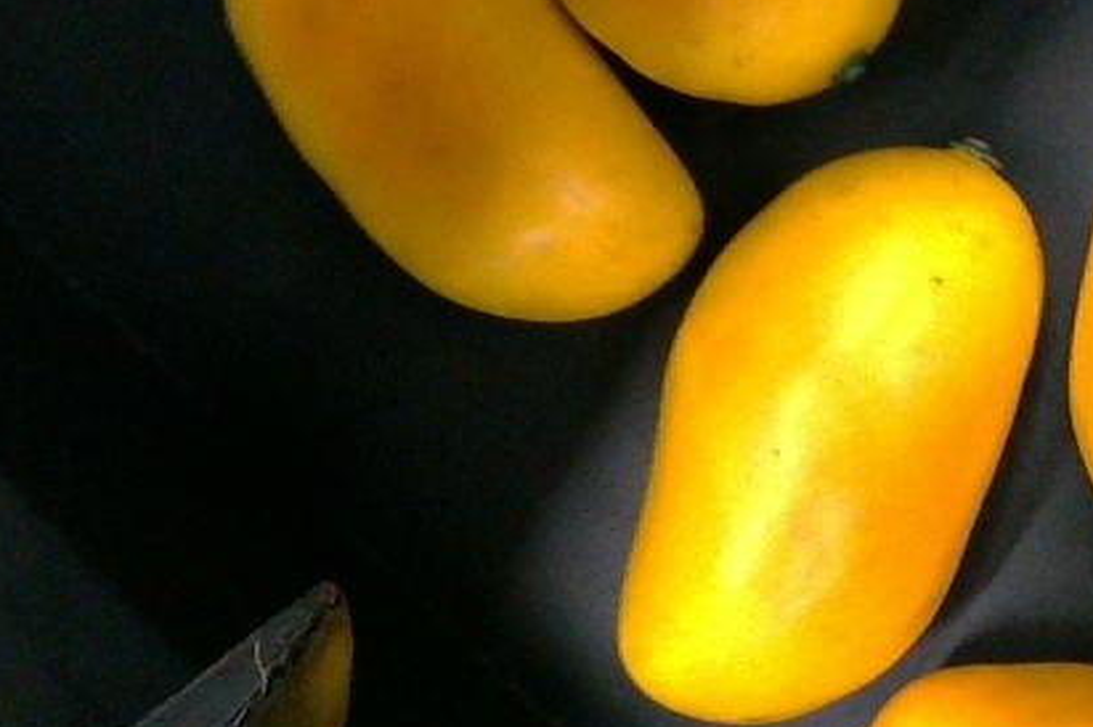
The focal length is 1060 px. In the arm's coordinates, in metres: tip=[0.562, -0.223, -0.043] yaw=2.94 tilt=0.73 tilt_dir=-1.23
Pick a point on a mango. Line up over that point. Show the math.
Mango: pixel (834, 431)
Where the gripper would land: (993, 556)
Offset right in the picture ~ -0.018 m
Offset up in the picture ~ 0.023 m
Picture right, in the arm's axes = (cos(yaw), sin(yaw)) = (cos(2.94), sin(2.94)) = (-0.980, 0.200)
Picture up, in the arm's axes = (-sin(yaw), cos(yaw)) = (-0.200, -0.980)
Move = offset right * picture right + offset up * picture up = -0.018 * (-0.980, 0.200) + 0.023 * (-0.200, -0.980) = (0.013, -0.026) m
Target = tip + move = (0.562, -0.223) + (0.013, -0.026) = (0.575, -0.249) m
Distance to move = sqrt(0.013**2 + (-0.026)**2) = 0.029 m
Lined up to begin with (within 0.02 m)? 0.029 >= 0.02, so no
